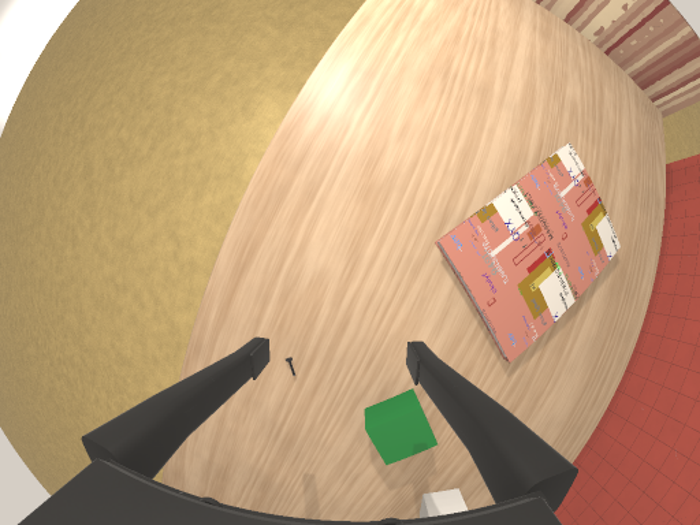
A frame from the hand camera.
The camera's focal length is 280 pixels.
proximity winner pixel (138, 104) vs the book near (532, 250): The book near (532, 250)
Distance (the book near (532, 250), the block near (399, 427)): 9 inches
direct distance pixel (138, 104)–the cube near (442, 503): 74 inches
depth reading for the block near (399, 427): 9 inches
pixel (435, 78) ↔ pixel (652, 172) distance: 16 inches
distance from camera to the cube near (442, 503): 9 inches
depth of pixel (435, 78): 10 inches
